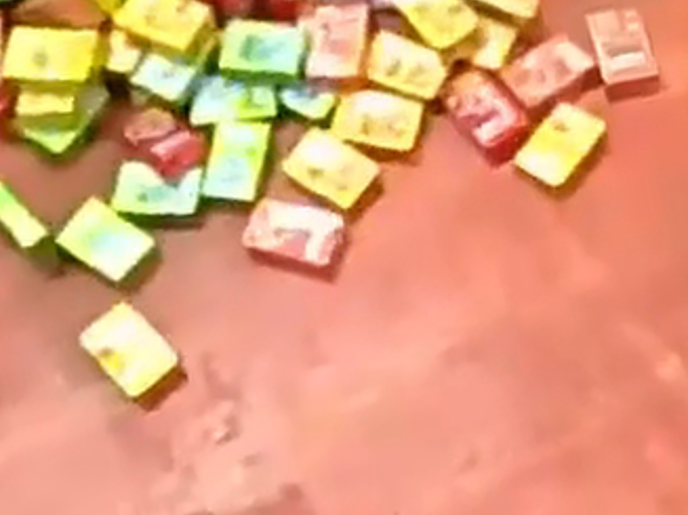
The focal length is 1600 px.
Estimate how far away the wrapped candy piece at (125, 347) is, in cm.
45.0
